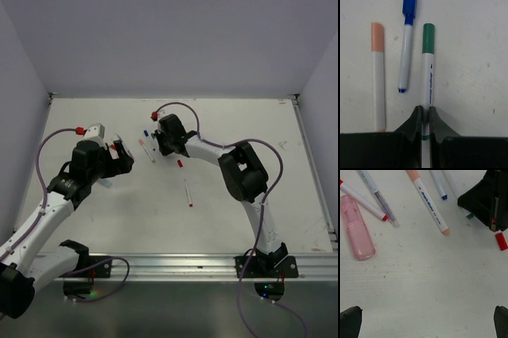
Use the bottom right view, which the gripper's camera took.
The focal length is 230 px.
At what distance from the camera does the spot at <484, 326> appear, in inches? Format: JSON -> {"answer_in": 13.6}
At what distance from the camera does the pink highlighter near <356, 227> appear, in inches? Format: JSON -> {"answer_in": 11.7}
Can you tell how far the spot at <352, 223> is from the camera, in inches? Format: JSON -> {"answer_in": 11.7}
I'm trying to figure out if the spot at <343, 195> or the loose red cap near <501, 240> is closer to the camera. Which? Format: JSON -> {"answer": "spot at <343, 195>"}
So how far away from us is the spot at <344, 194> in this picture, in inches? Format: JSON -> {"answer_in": 12.3}
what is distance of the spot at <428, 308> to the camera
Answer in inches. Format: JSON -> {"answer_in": 12.6}
